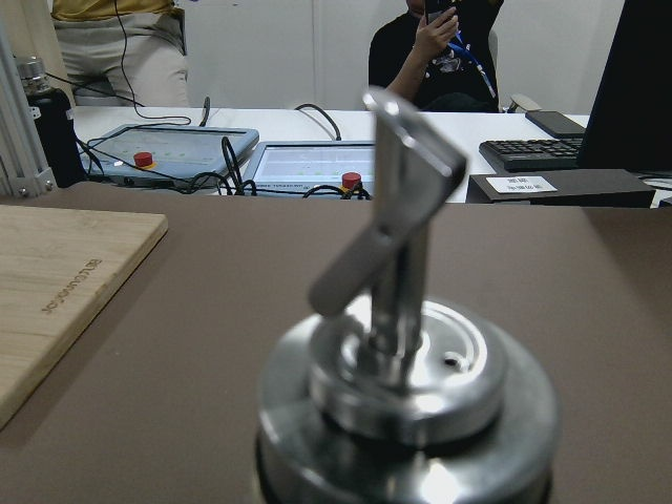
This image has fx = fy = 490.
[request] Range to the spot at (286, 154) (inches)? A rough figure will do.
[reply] Depth: 33 inches.
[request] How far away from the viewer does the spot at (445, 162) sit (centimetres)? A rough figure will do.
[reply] Around 14 centimetres.
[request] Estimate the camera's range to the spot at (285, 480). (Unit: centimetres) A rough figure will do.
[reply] Roughly 17 centimetres from the viewpoint.
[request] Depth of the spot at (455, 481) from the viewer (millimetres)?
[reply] Around 161 millimetres.
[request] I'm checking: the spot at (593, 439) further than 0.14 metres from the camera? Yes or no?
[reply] yes
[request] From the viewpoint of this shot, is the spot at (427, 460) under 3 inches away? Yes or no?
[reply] no
